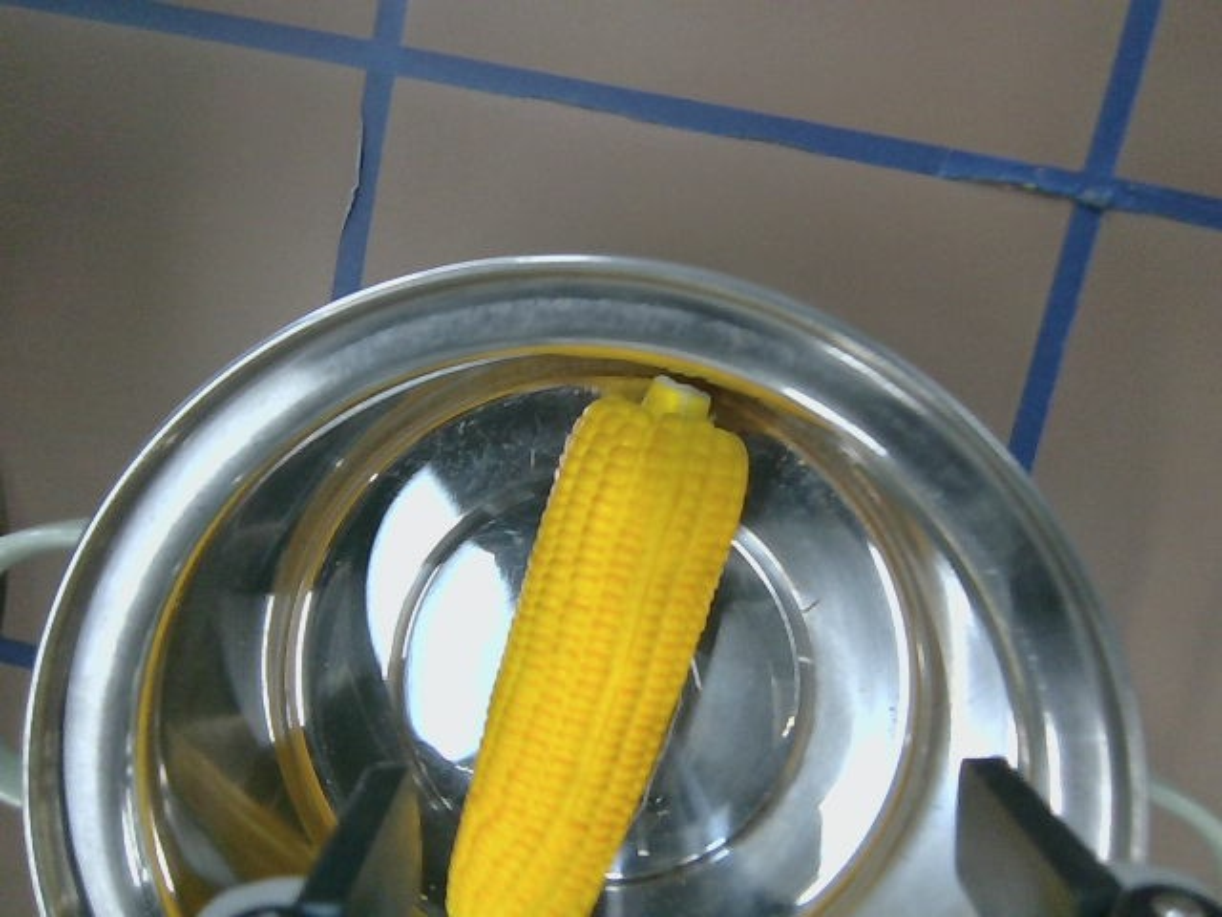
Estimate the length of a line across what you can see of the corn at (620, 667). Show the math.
True span ≈ 4.7 cm
Opposite edges: (511, 632), (682, 687)
Span in pixels = √((682 − 511)² + (687 − 632)²) = 180 px
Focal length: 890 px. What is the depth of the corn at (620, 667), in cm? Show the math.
Distance from the camera = focal length × true span ÷ span in pixels = 890 × 4.7 ÷ 180 = 23.2 cm
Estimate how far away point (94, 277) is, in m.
0.314
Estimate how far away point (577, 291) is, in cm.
18.3
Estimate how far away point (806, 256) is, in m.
0.298
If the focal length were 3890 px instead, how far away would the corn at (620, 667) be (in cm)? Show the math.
Distance from the camera = focal length × true span ÷ span in pixels = 3890 × 4.7 ÷ 180 = 101.6 cm
